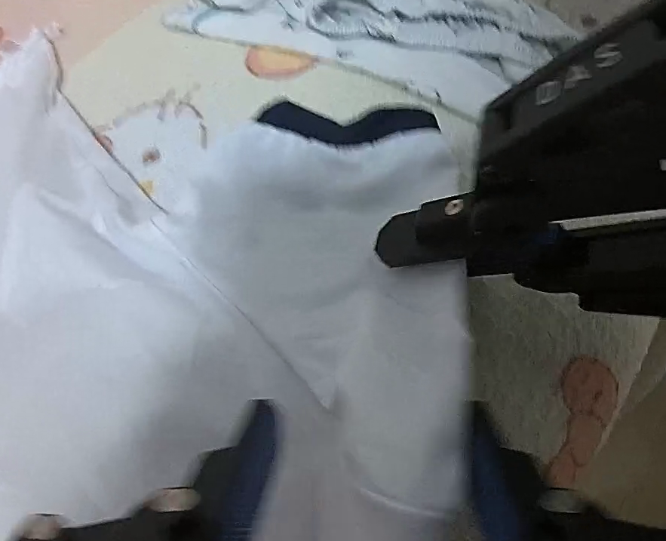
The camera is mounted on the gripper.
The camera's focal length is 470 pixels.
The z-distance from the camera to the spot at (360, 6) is 25.1 centimetres.
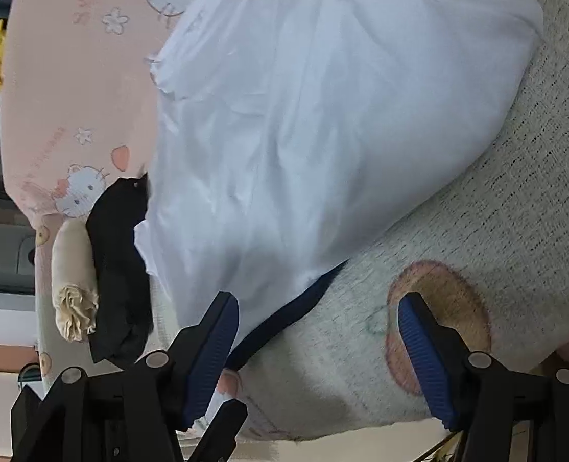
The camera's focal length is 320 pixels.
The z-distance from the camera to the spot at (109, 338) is 43.5 centimetres.
